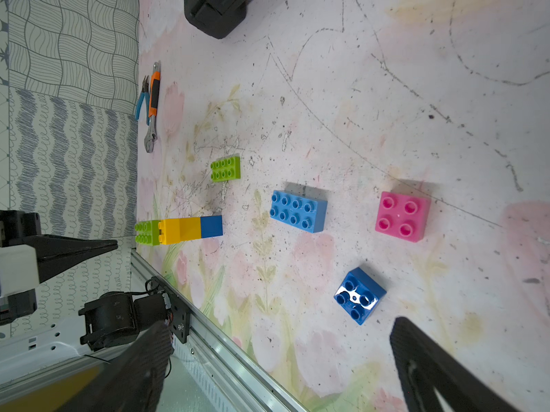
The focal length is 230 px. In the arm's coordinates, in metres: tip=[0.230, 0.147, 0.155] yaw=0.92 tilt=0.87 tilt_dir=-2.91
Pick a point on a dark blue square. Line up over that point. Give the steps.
Dark blue square: at (360, 296)
Spot straight below the gripper: (391, 270)
Error right in the picture ~ -0.018 m
Error up in the picture ~ -0.020 m
Picture right, in the arm's axes = (cos(yaw), sin(yaw)) = (cos(0.92), sin(0.92)) = (0.606, 0.796)
Picture up, in the arm's axes = (-sin(yaw), cos(yaw)) = (-0.796, 0.606)
Move = error right * picture right + error up * picture up = -0.018 * (0.606, 0.796) + (-0.020) * (-0.796, 0.606) = (0.005, -0.026) m
Goal = tip + move = (0.230, 0.147) + (0.005, -0.026) = (0.235, 0.121) m
Length of the move = sqrt(0.005**2 + (-0.026)**2) = 0.026 m
Lined up to begin with (within 0.02 m)? 0.026 >= 0.02, so no
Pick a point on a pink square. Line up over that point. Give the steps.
Pink square: at (402, 217)
Spot straight below the gripper: (391, 270)
Error right in the picture ~ 0.014 m
Error up in the picture ~ 0.044 m
Picture right, in the arm's axes = (cos(yaw), sin(yaw)) = (cos(0.92), sin(0.92)) = (0.606, 0.796)
Picture up, in the arm's axes = (-sin(yaw), cos(yaw)) = (-0.796, 0.606)
Move = error right * picture right + error up * picture up = 0.014 * (0.606, 0.796) + 0.044 * (-0.796, 0.606) = (-0.027, 0.038) m
Goal = tip + move = (0.230, 0.147) + (-0.027, 0.038) = (0.203, 0.185) m
Length of the move = sqrt((-0.027)**2 + 0.038**2) = 0.047 m
Lined up to begin with (within 0.02 m)? 0.047 >= 0.02, so no
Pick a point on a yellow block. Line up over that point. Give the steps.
Yellow block: at (180, 230)
Spot straight below the gripper: (391, 270)
Error right in the picture ~ -0.249 m
Error up in the picture ~ 0.022 m
Picture right, in the arm's axes = (cos(yaw), sin(yaw)) = (cos(0.92), sin(0.92)) = (0.606, 0.796)
Picture up, in the arm's axes = (-sin(yaw), cos(yaw)) = (-0.796, 0.606)
Move = error right * picture right + error up * picture up = -0.249 * (0.606, 0.796) + 0.022 * (-0.796, 0.606) = (-0.168, -0.185) m
Goal = tip + move = (0.230, 0.147) + (-0.168, -0.185) = (0.062, -0.038) m
Length of the move = sqrt((-0.168)**2 + (-0.185)**2) = 0.250 m
Lined up to begin with (within 0.02 m)? 0.250 >= 0.02, so no
